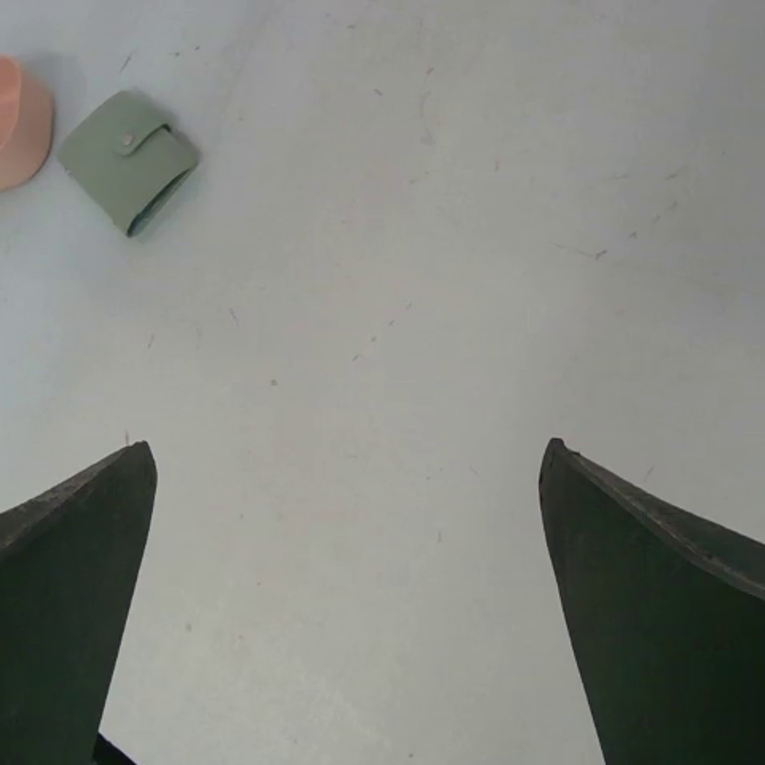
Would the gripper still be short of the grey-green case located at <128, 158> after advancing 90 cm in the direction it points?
No
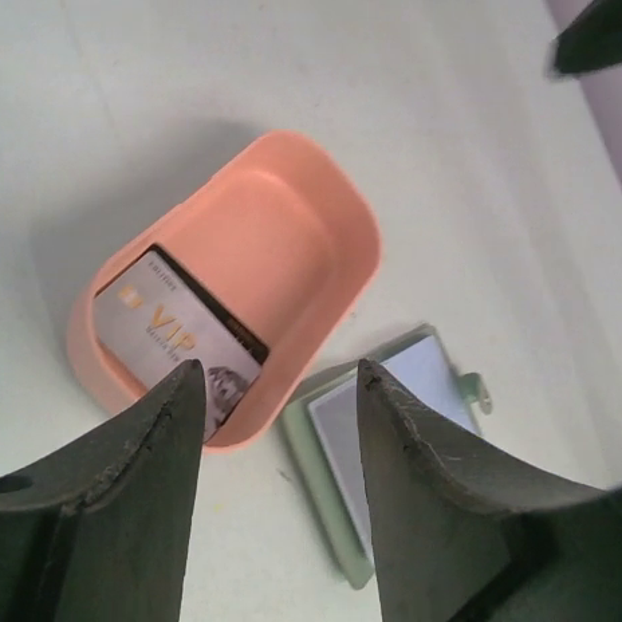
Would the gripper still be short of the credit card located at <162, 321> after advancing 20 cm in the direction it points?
No
